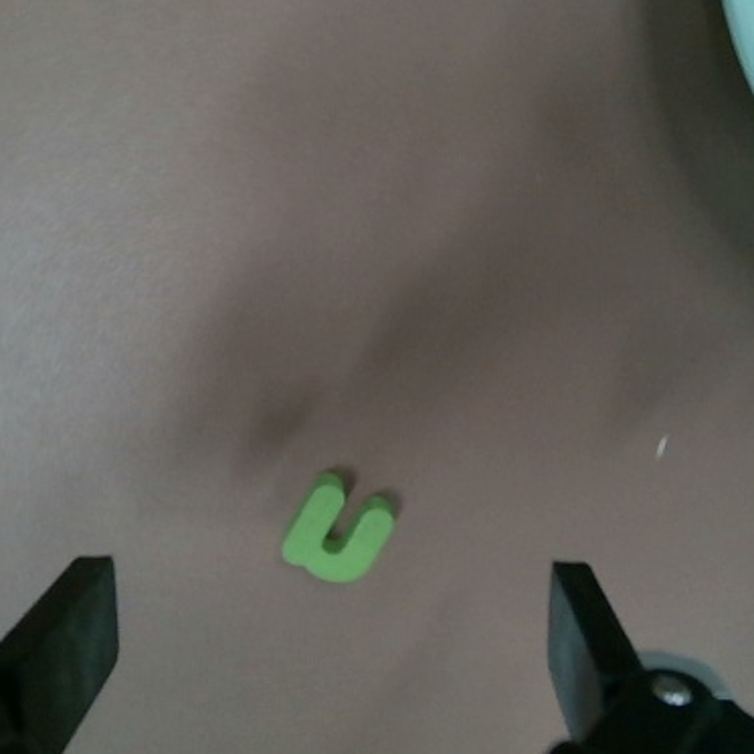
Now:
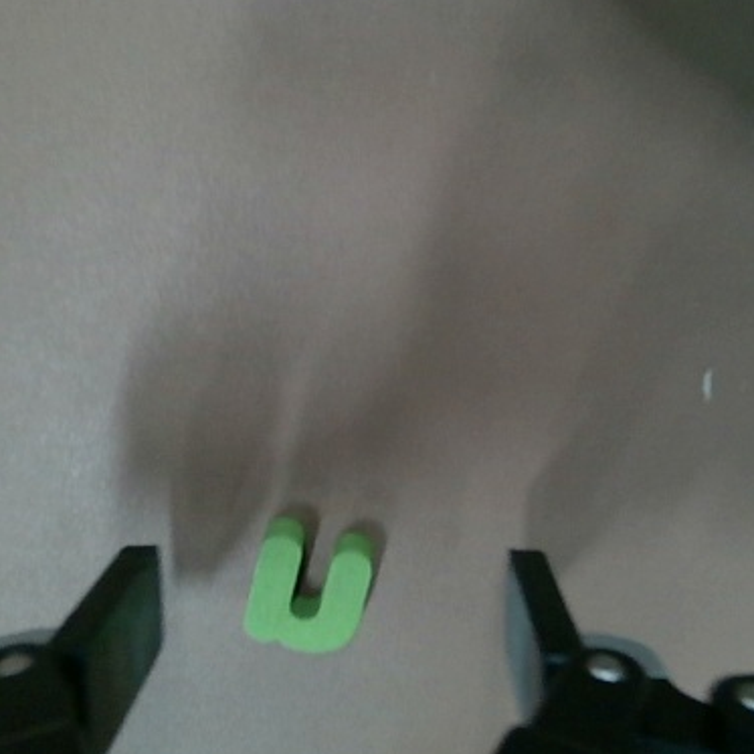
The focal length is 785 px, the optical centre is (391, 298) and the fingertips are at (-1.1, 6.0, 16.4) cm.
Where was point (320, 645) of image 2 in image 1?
[338, 576]
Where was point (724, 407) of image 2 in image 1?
[672, 468]
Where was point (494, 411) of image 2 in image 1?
[505, 427]
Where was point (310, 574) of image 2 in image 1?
[339, 519]
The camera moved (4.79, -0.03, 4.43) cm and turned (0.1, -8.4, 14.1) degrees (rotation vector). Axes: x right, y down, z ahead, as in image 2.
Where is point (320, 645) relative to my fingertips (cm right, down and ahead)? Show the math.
Match in image 1: (338, 576)
Lens distortion: small
Corrected for the turn = (338, 576) rotated by (-0.1, 8.4, -14.1) degrees = (522, 570)
Shift in x = 522 - 320 = 202 px
Pixels from centre = 522 - 391 = 131 px
Depth = (focal length * move right - pixels from centre * move ahead) / shift = (785 * 4.79 - 131 * 4.43) / 202 = (3760.15 - 580.33) / 202 = 3179.82 / 202 = 15.7 cm
Right of the camera = (x - centre x) * depth / focal length = (320 - 391) * 15.7 / 785 = -1.4 cm
Down from the camera = (y - centre y) * depth / focal length = (645 - 298) * 15.7 / 785 = 6.9 cm
Offset = (right, down, depth) - fingertips = (-1.4, 6.9, 15.7) - (-1.1, 6.0, 16.4) = (-0.3, 0.9, -0.7) cm
Between the fingers? yes
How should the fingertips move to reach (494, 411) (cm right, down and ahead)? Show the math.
Match in image 1: (505, 427)
Lens distortion: small
Corrected for the turn = (505, 427) rotated by (-0.1, 8.4, -14.1) degrees = (655, 386)
Shift in x = 655 - 494 = 161 px
Pixels from centre = 655 - 391 = 264 px
Depth = (focal length * move right - pixels from centre * move ahead) / shift = (785 * 4.79 - 264 * 4.43) / 161 = (3760.15 - 1169.52) / 161 = 2590.63 / 161 = 16.1 cm
Right of the camera = (x - centre x) * depth / focal length = (494 - 391) * 16.1 / 785 = 2.1 cm
Down from the camera = (y - centre y) * depth / focal length = (411 - 298) * 16.1 / 785 = 2.3 cm
Offset = (right, down, depth) - fingertips = (2.1, 2.3, 16.1) - (-1.1, 6.0, 16.4) = (3.2, -3.7, -0.3) cm
Between the fingers? no
